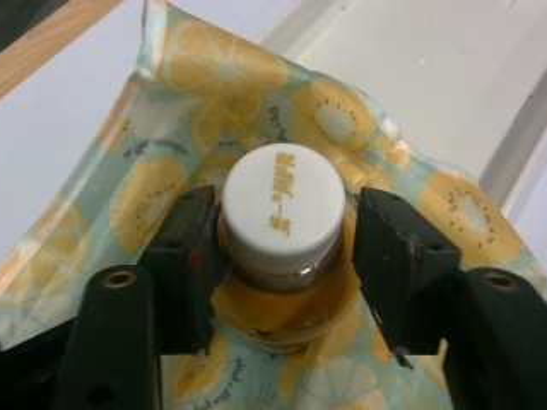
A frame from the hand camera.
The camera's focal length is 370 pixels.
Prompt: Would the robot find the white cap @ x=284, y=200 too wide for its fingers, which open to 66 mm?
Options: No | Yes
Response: No

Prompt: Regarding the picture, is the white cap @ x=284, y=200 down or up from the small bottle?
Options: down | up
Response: up

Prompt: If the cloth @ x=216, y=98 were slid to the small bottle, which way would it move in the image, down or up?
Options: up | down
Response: down

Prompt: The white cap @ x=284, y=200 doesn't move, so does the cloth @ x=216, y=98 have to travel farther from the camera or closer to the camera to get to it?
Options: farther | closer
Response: closer

